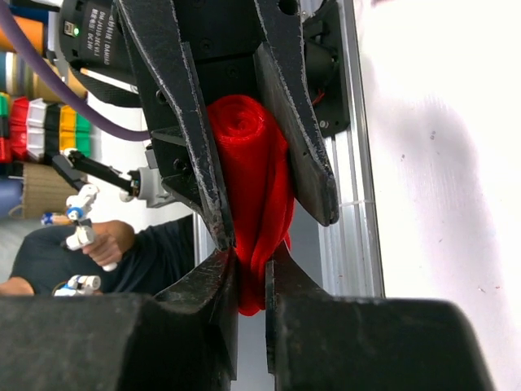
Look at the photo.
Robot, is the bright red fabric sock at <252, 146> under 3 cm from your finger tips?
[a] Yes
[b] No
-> b
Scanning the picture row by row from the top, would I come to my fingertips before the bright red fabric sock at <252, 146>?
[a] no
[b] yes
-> a
